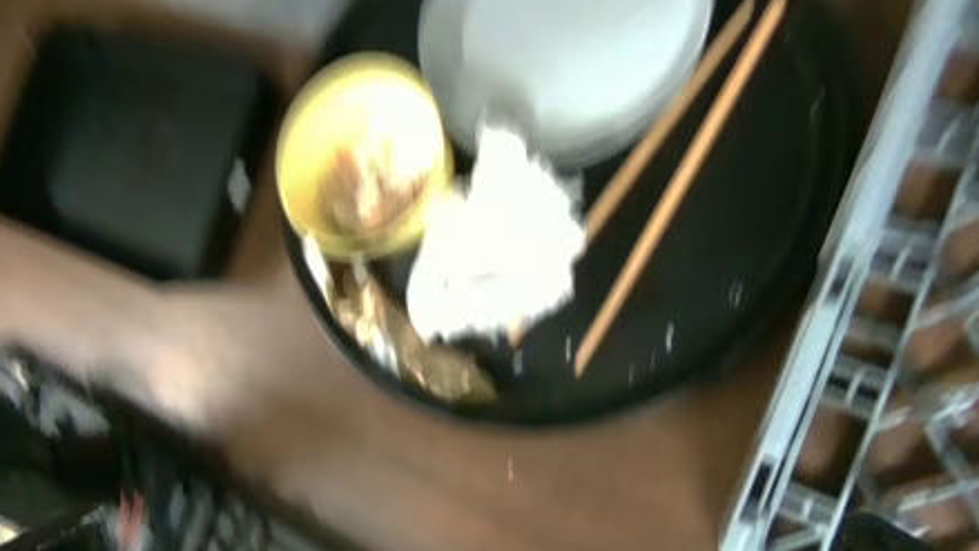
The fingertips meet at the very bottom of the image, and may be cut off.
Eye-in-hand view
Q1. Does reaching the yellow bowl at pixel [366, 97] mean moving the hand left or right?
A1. That's left.

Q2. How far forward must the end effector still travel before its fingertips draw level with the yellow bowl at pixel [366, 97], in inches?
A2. Estimated 16.6in.

